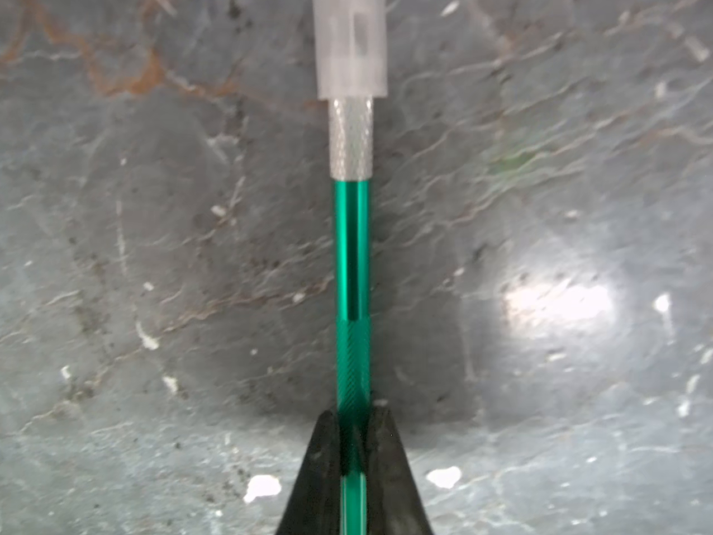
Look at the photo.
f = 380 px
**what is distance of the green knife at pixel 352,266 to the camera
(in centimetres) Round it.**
The green knife at pixel 352,266 sits about 8 centimetres away.

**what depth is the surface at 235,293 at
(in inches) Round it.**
I'd estimate 4 inches.

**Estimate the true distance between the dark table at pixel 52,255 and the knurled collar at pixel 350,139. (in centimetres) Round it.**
Around 8 centimetres, point to point.

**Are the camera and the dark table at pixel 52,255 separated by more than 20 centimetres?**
No.

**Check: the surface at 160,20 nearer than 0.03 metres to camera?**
No.

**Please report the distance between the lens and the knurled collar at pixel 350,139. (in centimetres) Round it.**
I'd say 7 centimetres.

